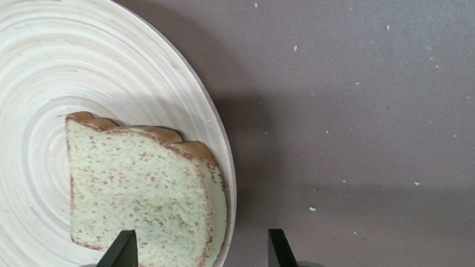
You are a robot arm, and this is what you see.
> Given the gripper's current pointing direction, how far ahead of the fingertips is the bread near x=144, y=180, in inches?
Depth-wise, along the approach, the bread near x=144, y=180 lies in front of the fingers by 3.0 inches.
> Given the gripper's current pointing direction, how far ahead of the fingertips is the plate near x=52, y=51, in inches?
Depth-wise, along the approach, the plate near x=52, y=51 lies in front of the fingers by 4.2 inches.
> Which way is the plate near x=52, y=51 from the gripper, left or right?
The lateral correction needed for the plate near x=52, y=51 is to the left.
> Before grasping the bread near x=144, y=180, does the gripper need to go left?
yes
